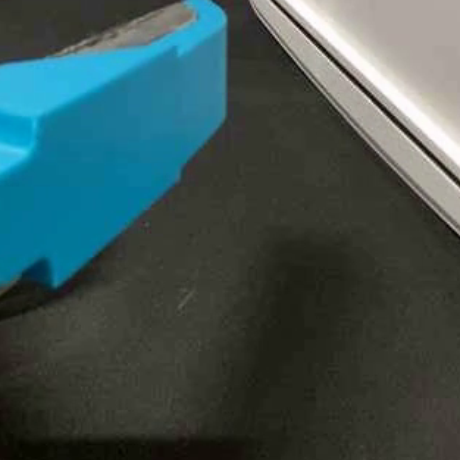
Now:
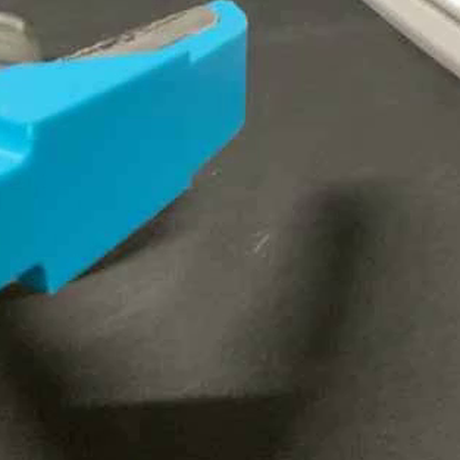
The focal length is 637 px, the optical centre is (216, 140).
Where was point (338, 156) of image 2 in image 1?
[267, 221]
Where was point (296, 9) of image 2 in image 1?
[239, 70]
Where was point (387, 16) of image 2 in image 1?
[322, 91]
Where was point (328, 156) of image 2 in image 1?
[257, 220]
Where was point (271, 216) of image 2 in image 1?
[199, 274]
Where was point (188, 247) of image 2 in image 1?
[117, 297]
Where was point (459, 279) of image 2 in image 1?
[364, 352]
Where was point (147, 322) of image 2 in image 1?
[71, 370]
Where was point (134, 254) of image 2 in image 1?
[63, 300]
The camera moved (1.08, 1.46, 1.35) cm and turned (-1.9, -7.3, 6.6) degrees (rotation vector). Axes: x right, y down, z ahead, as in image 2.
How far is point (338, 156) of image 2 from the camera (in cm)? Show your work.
Same point in image 1: (267, 221)
Lens distortion: small
Without the rotation = (267, 221) rotated by (1.9, 7.3, -6.6) degrees = (357, 190)
Shift in y = 190 - 156 = 34 px
Pixels from centre = 190 - 140 = 50 px
Depth = (focal length × move down - pixels from centre × move ahead) / shift = (637 × 1.46 - 50 × 1.35) / 34 = (930.02 - 67.5) / 34 = 862.52 / 34 = 25.4 cm
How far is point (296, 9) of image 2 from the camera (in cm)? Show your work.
Same point in image 1: (239, 70)
Lens distortion: small
Without the rotation = (239, 70) rotated by (1.9, 7.3, -6.6) degrees = (312, 41)
Shift in y = 41 - 9 = 32 px
Pixels from centre = 41 - 140 = -99 px
Depth = (focal length × move down - pixels from centre × move ahead) / shift = (637 × 1.46 - (-99) × 1.35) / 32 = (930.02 - (-133.65)) / 32 = 1063.67 / 32 = 33.2 cm
